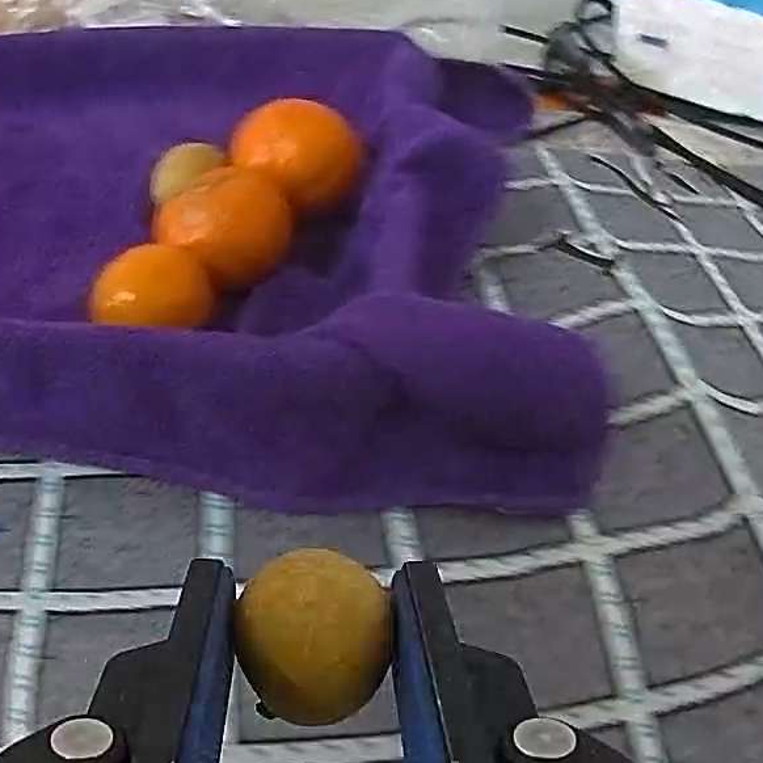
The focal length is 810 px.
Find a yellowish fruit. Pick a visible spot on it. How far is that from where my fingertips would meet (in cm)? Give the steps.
Where the fingertips would meet: at (318, 602), depth ≈ 12.9 cm
Yellowish fruit: at (313, 614), depth ≈ 10.4 cm
Forward = object depth − fingertip depth = 10.4 − 12.9 = -2.5 cm
Right of the fingertips ≈ -0.1 cm
Down from the fingertips ≈ -0.6 cm
Total distance = √(forward² + right² + down²) = √((-2.5)² + (-0.1)² + (-0.6)²) = 2.6 cm
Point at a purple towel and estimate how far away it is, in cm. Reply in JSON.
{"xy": [344, 383], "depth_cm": 17.6}
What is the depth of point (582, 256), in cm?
25.1
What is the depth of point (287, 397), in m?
0.178
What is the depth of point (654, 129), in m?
0.325
